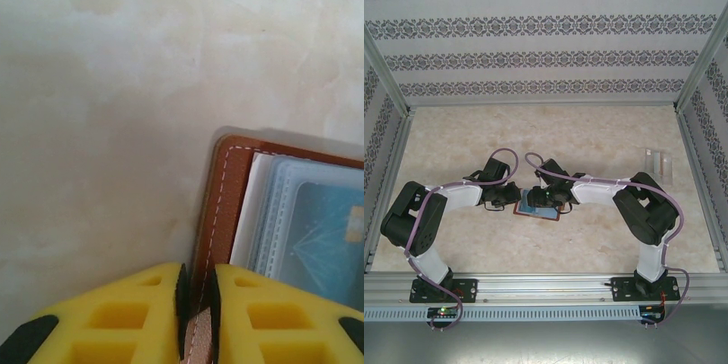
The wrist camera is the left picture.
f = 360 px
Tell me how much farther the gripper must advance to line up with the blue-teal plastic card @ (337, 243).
About 1.2 cm

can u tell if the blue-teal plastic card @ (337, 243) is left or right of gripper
Right

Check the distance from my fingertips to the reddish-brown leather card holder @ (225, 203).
About 2.2 cm

